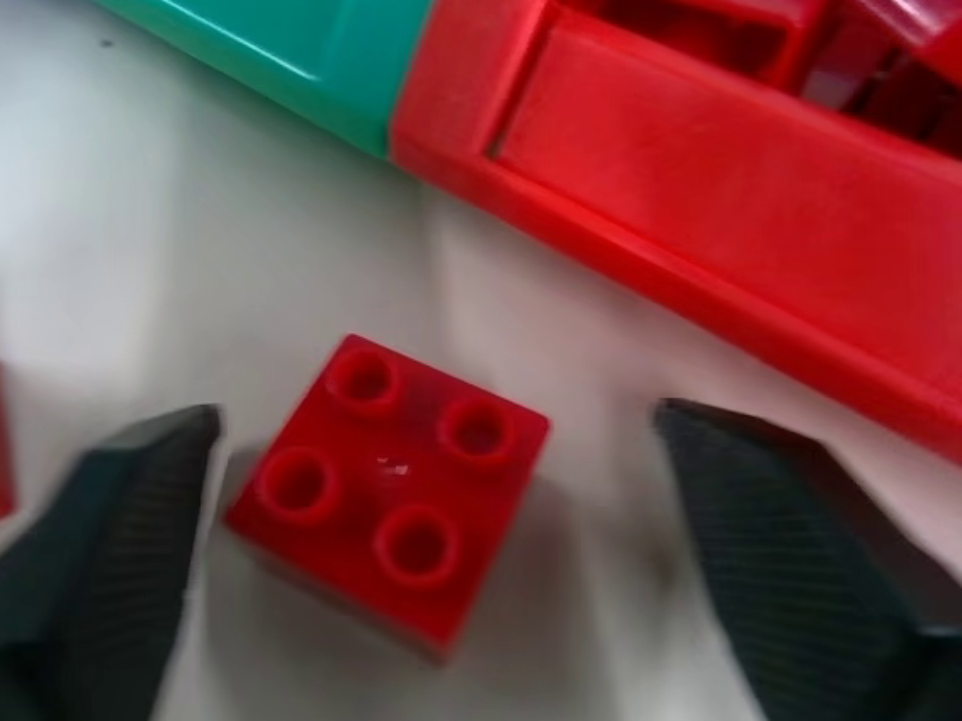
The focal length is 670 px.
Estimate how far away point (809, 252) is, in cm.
7.7
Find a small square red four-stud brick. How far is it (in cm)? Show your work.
Location: (386, 492)
Edges: (330, 595), (457, 378)
Span in pixels = √((457 - 330)² + (595 - 378)²) = 251 px
True span ≈ 3.2 cm
Distance from the camera = focal length × true span / span in pixels = 670 × 3.2 / 251 = 8.5 cm
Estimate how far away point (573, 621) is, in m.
0.089
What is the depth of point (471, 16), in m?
0.088
